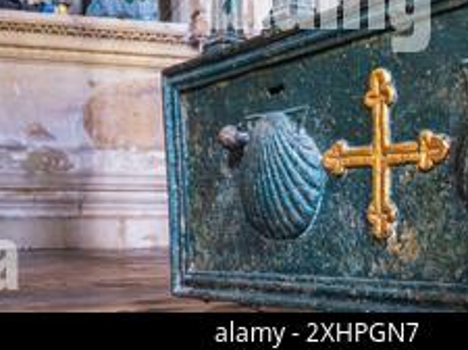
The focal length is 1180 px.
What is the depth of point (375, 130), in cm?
131.6
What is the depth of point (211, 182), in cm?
160.1
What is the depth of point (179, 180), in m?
1.663
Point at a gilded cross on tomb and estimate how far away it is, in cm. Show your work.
Pixel: (385, 155)
Opposite edges: (379, 238), (390, 73)
Size in pixels = √((390 − 379)² + (238 − 73)²) = 165 px
Actual size ≈ 18.1 cm
Distance from the camera = focal length × actual size / size in pixels = 1180 × 18.1 / 165 = 129.4 cm
